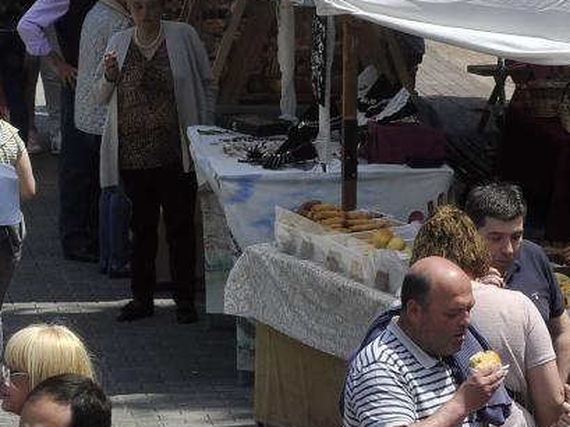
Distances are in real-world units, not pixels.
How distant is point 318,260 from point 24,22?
661 cm

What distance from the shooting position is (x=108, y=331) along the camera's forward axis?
1975 cm

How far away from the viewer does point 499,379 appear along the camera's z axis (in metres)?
10.3

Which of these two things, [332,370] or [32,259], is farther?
[32,259]

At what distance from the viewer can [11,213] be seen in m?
15.7

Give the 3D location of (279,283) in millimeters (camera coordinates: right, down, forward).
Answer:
(-25, 306, 16495)

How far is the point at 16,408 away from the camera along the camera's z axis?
10352 millimetres

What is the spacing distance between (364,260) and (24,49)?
9.27 m

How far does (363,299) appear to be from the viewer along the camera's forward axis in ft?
50.1

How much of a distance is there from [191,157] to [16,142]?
3357 millimetres

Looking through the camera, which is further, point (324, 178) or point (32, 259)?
point (32, 259)

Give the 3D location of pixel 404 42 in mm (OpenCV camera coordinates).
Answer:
(714, -1022, 22391)

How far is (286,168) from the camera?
1872 cm

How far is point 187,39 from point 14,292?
210 cm

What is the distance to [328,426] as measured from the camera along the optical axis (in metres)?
15.9

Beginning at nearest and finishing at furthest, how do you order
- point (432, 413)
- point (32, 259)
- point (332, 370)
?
point (432, 413)
point (332, 370)
point (32, 259)

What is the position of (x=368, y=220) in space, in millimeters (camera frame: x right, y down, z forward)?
(374, 31, 16795)

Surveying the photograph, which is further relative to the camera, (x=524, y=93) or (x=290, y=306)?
(x=524, y=93)

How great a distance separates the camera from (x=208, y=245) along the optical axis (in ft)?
64.5

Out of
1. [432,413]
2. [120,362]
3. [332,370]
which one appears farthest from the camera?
[120,362]

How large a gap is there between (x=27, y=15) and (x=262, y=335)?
20.7 ft

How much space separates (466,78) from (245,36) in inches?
407

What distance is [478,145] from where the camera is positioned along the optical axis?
81.1 ft
